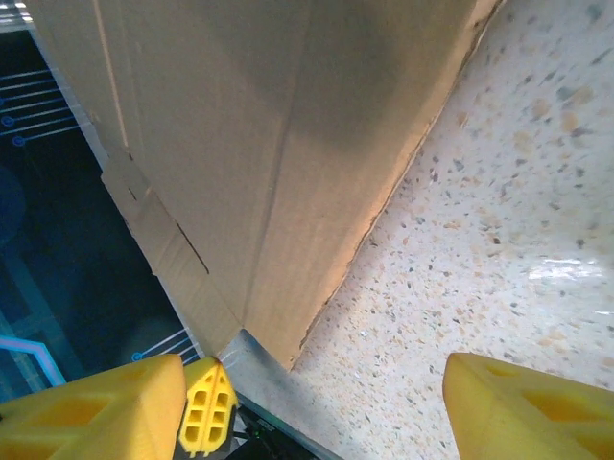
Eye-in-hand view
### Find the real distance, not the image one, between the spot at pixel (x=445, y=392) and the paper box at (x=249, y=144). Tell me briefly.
It's about 5.7 inches.

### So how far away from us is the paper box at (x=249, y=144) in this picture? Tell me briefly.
About 7.6 inches.

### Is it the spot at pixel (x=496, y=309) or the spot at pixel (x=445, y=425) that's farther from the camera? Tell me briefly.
The spot at pixel (x=445, y=425), by depth.

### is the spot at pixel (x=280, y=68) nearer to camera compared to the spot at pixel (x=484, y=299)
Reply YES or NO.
NO

